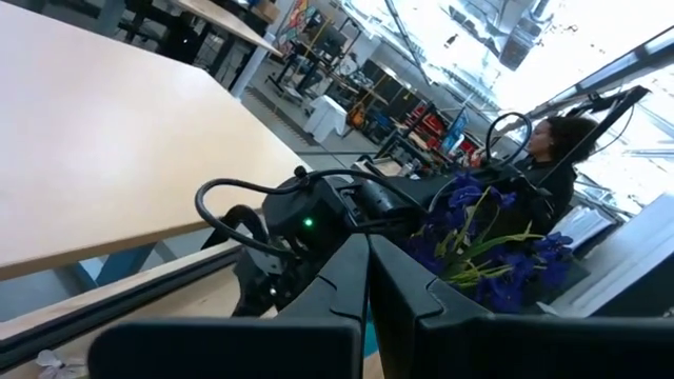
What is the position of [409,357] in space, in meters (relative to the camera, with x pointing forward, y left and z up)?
(0.066, -0.013, -0.032)

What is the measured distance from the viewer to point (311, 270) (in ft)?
1.18

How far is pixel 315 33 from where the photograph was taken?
17.686 feet

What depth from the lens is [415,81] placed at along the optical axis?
201.93 inches

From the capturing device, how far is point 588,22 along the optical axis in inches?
122.12

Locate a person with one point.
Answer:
(558, 148)

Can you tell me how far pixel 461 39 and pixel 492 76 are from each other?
0.69 m

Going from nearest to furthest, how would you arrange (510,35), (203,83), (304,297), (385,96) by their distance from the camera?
(304,297) < (203,83) < (510,35) < (385,96)

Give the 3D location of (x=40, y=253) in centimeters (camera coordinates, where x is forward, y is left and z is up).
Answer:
(37.1, 32.9, -6.7)

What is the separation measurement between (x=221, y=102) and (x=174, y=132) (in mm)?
408

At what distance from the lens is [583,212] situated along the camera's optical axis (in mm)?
4600

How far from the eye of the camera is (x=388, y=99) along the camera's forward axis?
526.4 centimetres

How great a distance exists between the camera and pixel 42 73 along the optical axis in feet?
2.08

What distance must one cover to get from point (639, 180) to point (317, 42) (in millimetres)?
4871

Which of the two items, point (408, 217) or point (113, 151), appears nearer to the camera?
point (408, 217)

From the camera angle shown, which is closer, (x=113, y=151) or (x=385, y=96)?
(x=113, y=151)

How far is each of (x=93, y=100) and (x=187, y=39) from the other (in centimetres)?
298.5

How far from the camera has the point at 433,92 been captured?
5.04 metres
